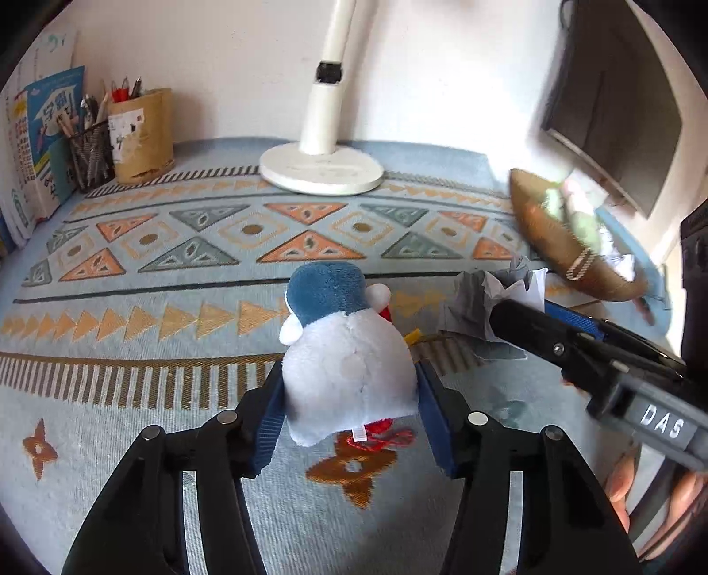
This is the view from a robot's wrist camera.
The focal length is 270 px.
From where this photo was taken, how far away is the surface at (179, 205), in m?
0.232
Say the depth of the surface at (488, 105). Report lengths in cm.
36.9
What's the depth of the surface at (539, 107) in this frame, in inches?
14.4
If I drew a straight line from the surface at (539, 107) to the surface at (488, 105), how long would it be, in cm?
14.7
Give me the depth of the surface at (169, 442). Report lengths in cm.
6.2
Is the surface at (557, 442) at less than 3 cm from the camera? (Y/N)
N
